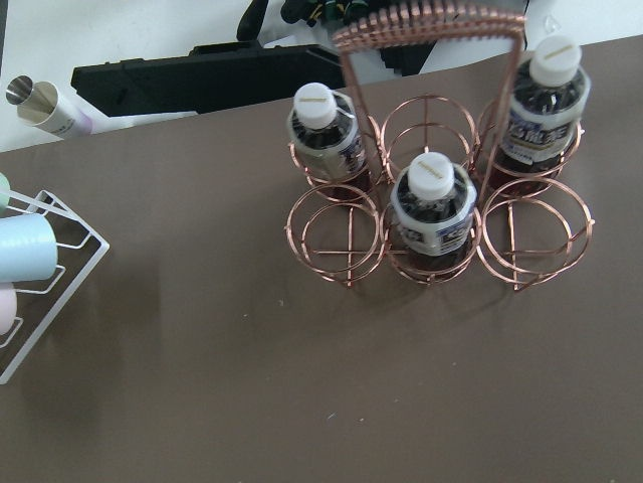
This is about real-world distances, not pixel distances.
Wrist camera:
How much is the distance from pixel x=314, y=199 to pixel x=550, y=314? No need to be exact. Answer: Best guess: 28 centimetres.
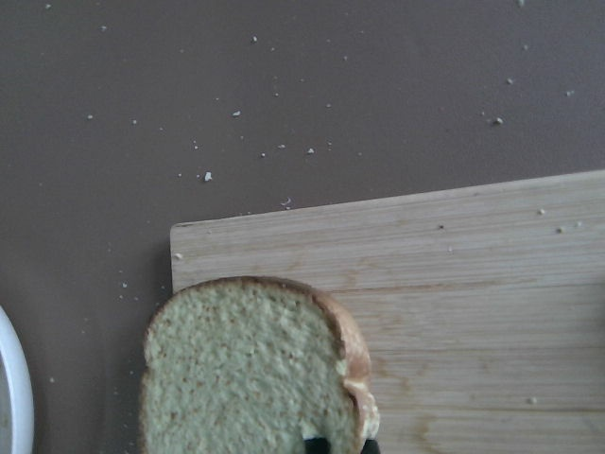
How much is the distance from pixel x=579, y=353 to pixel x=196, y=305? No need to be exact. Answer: Best guess: 14 centimetres.
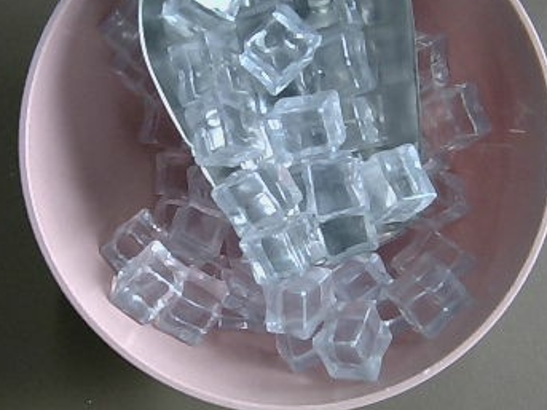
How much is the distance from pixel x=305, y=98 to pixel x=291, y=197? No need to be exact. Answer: Best guess: 4 centimetres.
